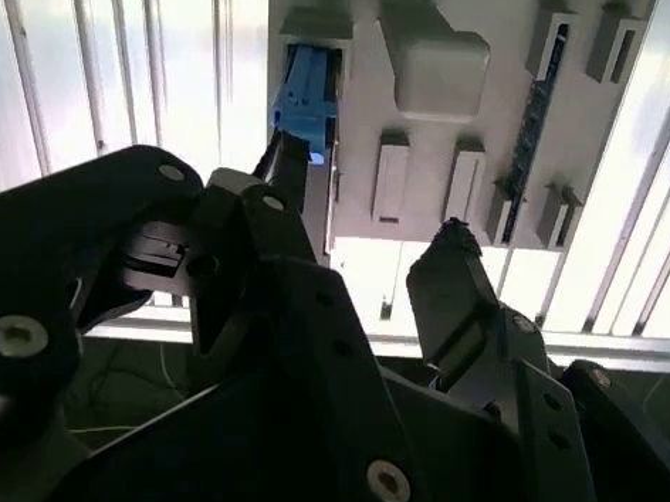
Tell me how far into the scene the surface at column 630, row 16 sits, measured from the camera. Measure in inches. Estimated at 12.1 in.
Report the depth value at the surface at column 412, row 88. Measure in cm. Close to 19.3 cm.
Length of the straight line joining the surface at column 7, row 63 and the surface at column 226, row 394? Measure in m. Roughly 0.345 m.
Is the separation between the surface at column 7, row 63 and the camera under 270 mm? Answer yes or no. no
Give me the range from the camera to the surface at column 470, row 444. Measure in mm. Looks like 85 mm.
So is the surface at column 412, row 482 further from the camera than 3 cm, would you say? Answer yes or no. yes
